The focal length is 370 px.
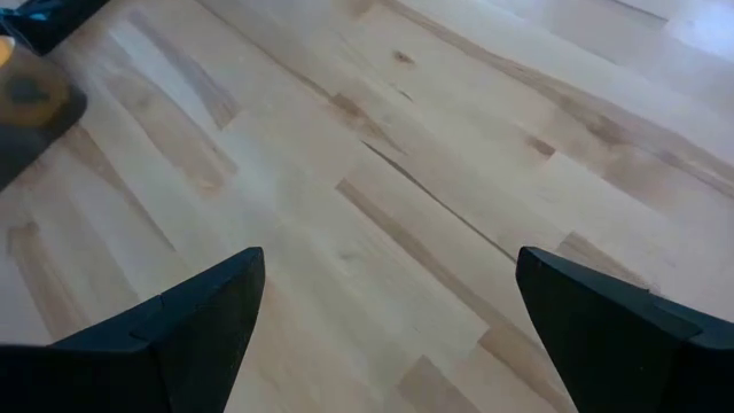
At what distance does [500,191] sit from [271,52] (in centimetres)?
26.0

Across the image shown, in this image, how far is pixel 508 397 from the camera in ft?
0.764

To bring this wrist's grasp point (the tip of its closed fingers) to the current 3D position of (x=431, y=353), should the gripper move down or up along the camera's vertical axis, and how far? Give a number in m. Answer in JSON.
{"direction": "down", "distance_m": 0.081}

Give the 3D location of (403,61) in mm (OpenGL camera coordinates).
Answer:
(36, 130, -336)

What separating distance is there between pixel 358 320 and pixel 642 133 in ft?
0.809

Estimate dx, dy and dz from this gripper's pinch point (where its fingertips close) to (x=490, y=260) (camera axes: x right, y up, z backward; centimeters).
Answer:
(7.8, -2.0, -15.3)

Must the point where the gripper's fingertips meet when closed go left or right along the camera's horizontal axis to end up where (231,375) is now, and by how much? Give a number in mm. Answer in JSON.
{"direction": "left", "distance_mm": 42}

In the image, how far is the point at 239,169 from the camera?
0.334 metres

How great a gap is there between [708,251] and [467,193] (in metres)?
0.154

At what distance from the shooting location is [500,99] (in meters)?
0.303

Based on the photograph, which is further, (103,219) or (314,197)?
(103,219)

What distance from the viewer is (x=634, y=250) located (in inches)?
9.66

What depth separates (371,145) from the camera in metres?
0.314

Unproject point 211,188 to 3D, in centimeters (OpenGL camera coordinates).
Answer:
(-13.6, 1.6, -33.4)

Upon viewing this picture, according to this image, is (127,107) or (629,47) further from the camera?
(127,107)

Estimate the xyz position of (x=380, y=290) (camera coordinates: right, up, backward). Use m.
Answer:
(0.012, -0.061, -0.272)

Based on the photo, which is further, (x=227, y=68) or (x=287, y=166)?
(x=227, y=68)

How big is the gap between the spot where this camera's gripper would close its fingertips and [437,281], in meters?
0.166

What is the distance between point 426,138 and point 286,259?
149mm

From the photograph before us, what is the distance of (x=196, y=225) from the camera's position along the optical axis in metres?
0.324

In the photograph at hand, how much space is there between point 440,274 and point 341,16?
270mm

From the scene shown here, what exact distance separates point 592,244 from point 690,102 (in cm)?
13.2

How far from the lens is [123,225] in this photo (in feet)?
1.121

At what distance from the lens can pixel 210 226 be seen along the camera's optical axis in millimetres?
321

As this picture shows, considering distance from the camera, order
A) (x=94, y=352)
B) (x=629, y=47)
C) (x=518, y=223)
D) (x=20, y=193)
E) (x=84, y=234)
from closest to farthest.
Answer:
(x=94, y=352)
(x=518, y=223)
(x=629, y=47)
(x=84, y=234)
(x=20, y=193)

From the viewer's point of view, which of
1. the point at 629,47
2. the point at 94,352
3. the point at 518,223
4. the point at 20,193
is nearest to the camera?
the point at 94,352

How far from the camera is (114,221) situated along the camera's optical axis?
0.346 metres
